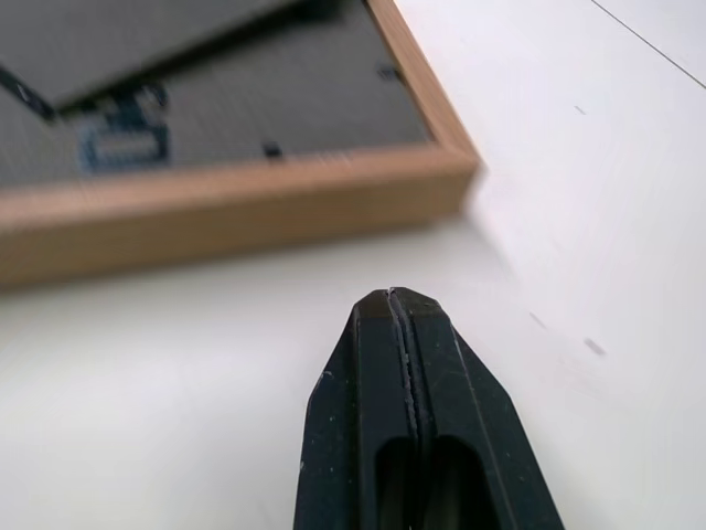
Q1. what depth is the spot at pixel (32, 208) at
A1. approx. 0.094 m

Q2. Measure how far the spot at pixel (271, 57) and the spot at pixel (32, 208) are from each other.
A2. approx. 0.077 m

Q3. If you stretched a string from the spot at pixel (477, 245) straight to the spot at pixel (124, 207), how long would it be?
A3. approx. 0.096 m

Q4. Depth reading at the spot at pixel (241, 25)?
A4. approx. 0.134 m

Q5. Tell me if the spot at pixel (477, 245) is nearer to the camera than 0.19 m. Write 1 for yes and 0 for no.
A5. 1

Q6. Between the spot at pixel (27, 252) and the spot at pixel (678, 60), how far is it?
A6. approx. 0.258 m

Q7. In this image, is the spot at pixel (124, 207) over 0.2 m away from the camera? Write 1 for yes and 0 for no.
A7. 0

